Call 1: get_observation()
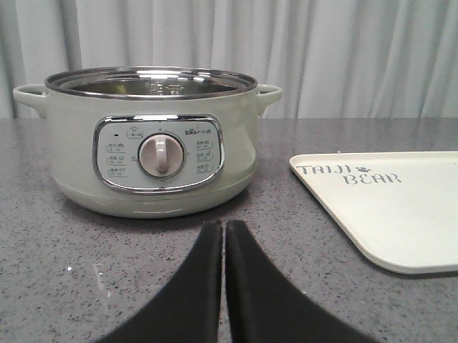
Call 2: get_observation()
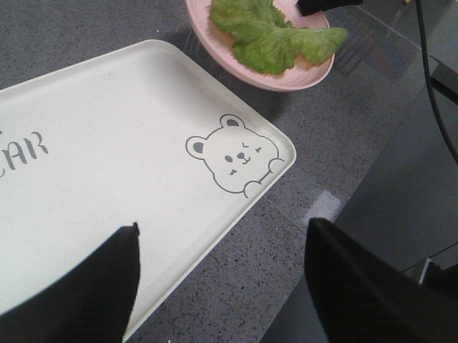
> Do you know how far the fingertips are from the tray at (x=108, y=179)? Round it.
That's about 26 cm.
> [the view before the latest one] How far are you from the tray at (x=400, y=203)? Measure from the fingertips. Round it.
My estimate: 36 cm.
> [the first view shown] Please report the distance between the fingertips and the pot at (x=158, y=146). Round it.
approx 20 cm
